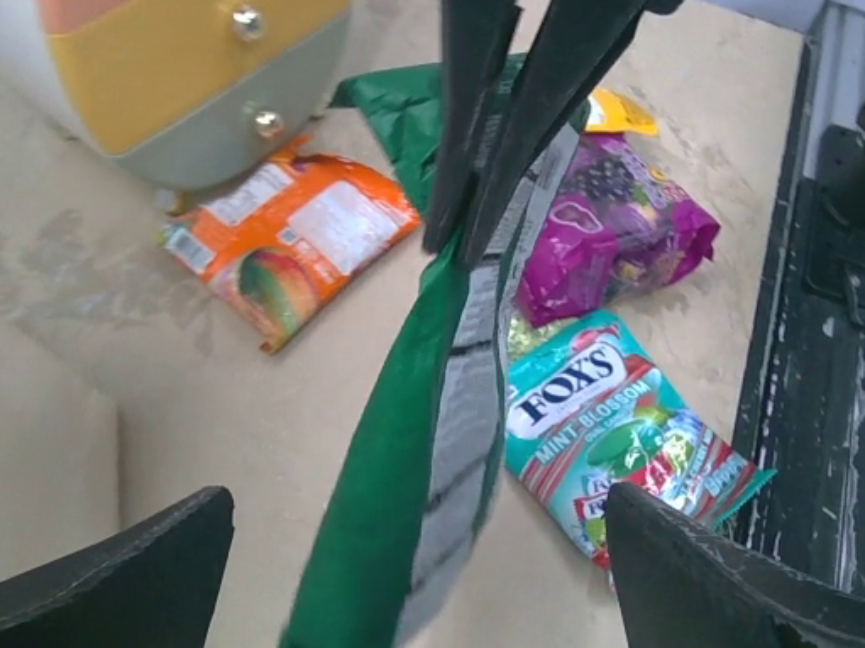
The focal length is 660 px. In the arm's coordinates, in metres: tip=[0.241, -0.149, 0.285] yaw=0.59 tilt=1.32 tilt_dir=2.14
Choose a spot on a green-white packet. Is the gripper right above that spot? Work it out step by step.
Green-white packet: at (405, 515)
Going straight down, the gripper lands at: (413, 567)
Error right in the picture ≈ -0.002 m
Error up in the picture ≈ 0.011 m
Picture right, in the arm's axes = (cos(yaw), sin(yaw)) = (cos(0.59), sin(0.59)) = (0.831, 0.556)
Picture up, in the arm's axes = (-sin(yaw), cos(yaw)) = (-0.556, 0.831)
Move = error right × picture right + error up × picture up = -0.002 × (0.831, 0.556) + 0.011 × (-0.556, 0.831) = (-0.008, 0.008) m
New position = tip + move = (0.241, -0.149) + (-0.008, 0.008) = (0.233, -0.141) m
Length of the move = √((-0.008)² + 0.008²) = 0.011 m
Lined up (within 0.02 m)? 0.011 < 0.02, so yes
